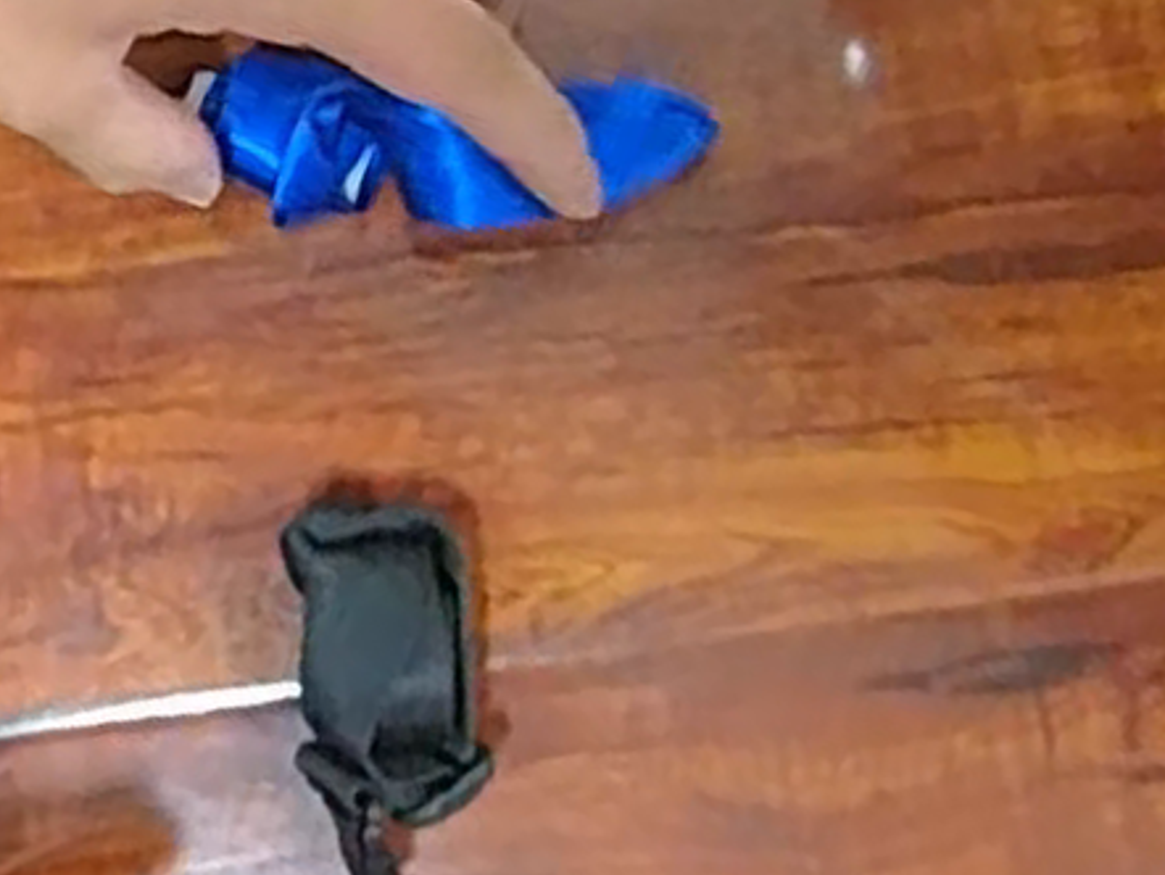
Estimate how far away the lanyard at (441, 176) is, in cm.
34.9
